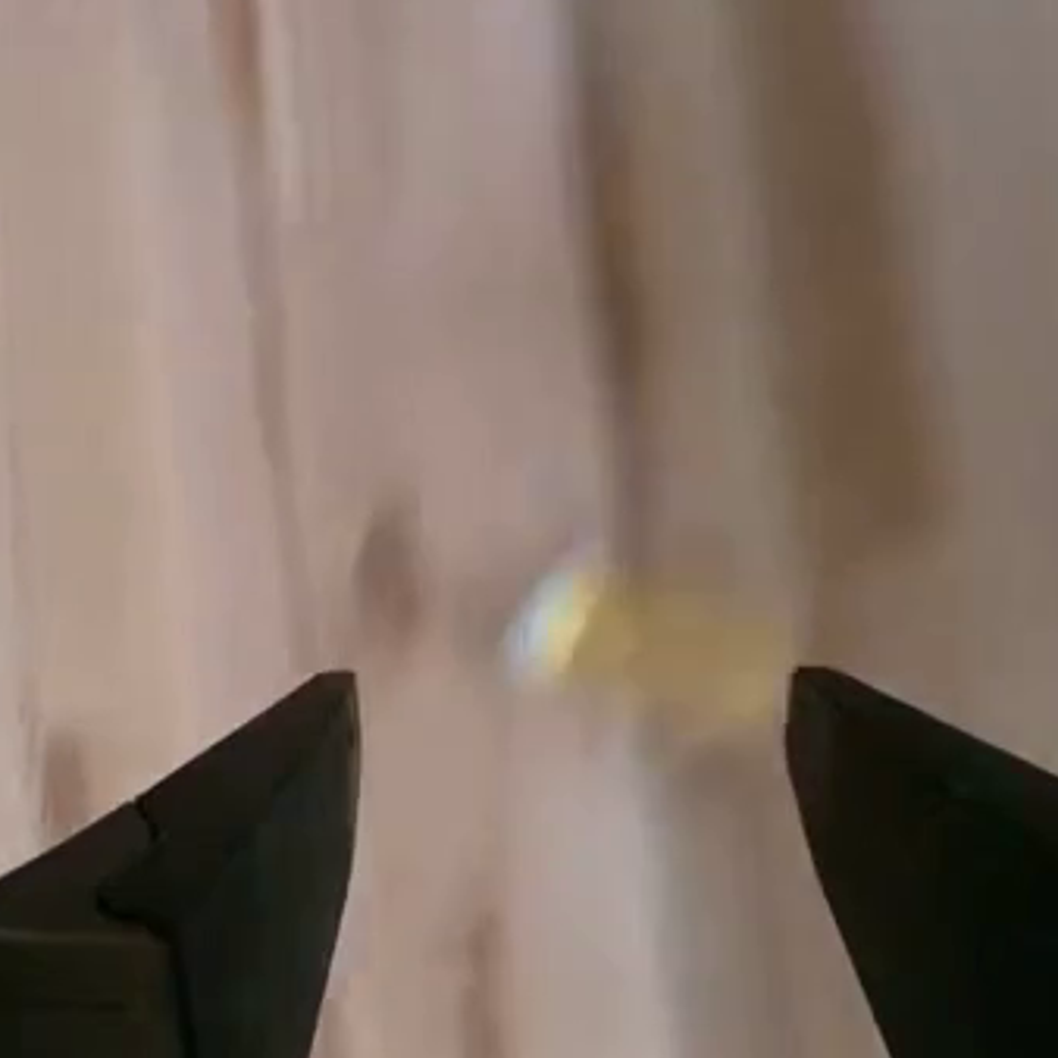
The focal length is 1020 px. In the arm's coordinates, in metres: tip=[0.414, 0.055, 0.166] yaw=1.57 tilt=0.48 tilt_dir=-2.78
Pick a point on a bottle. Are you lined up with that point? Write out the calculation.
Bottle: pixel (646, 636)
Going straight down, the gripper lands at: (647, 659)
Gap right in the picture ≈ 0.000 m
Gap up in the picture ≈ 0.006 m
Picture right, in the arm's axes = (cos(yaw), sin(yaw)) = (cos(1.57), sin(1.57)) = (0.001, 1.000)
Picture up, in the arm's axes = (-sin(yaw), cos(yaw)) = (-1.000, 0.001)
Move = gap right × picture right + gap up × picture up = 0.000 × (0.001, 1.000) + 0.006 × (-1.000, 0.001) = (-0.006, 0.000) m
Goal = tip + move = (0.414, 0.055) + (-0.006, 0.000) = (0.408, 0.055) m
Length of the move = √((-0.006)² + 0.000²) = 0.006 m
Lined up (within 0.02 m)? 0.006 < 0.02, so yes
